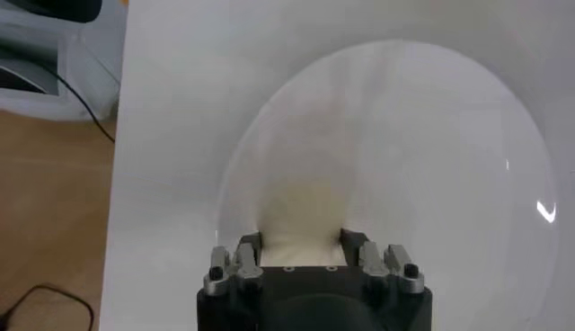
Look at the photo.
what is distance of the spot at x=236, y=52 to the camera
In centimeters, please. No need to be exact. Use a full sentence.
From the lens, the spot at x=236, y=52 is about 24 centimeters away.
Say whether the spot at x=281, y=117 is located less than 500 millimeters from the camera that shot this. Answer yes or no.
yes
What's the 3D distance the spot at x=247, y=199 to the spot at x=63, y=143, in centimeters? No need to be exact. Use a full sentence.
A straight line from the spot at x=247, y=199 to the spot at x=63, y=143 would be 95 centimeters long.
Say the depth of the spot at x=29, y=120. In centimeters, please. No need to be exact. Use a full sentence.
The spot at x=29, y=120 has a depth from the camera of 89 centimeters.
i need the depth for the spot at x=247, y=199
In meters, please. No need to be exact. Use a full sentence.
The estimated depth of the spot at x=247, y=199 from the camera is 0.24 meters.
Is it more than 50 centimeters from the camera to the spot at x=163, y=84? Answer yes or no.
no
